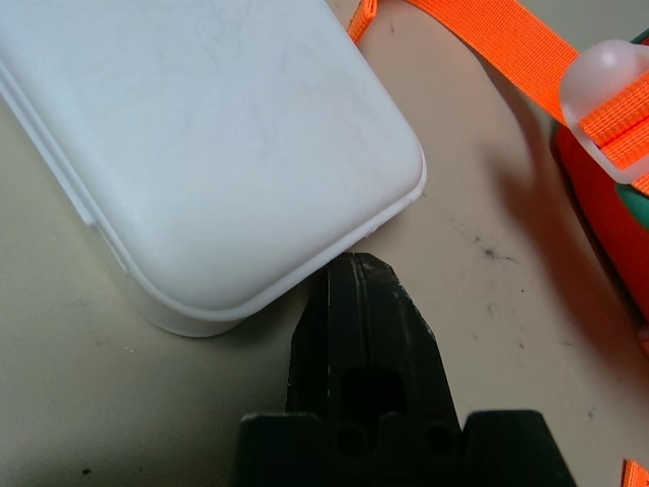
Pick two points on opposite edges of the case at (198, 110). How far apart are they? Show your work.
Actual span ≈ 9.0 cm
Opposite edges: (67, 195), (337, 21)
Apparent span = √((337 − 67)² + (195 − 21)²) = 321 px
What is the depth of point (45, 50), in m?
0.087
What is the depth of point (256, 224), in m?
0.091
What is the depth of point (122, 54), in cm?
9.2
